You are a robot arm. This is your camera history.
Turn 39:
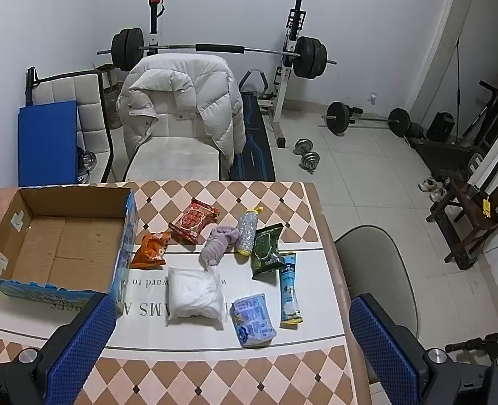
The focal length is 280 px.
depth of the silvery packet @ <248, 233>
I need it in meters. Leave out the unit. 0.623
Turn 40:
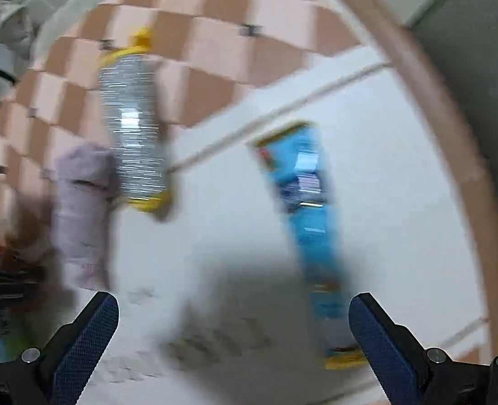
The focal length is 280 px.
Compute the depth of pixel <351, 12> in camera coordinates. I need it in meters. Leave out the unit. 0.174
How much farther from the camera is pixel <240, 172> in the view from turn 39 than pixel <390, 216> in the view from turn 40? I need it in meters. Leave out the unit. 1.513
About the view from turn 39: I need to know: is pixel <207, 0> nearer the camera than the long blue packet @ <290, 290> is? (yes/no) no
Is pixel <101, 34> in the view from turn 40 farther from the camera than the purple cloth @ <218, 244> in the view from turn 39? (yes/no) no
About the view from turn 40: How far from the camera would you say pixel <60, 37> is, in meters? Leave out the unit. 0.225
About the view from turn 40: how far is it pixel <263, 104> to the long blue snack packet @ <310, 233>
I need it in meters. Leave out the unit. 0.094
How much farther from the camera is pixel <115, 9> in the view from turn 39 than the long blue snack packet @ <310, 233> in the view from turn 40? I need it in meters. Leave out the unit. 1.391
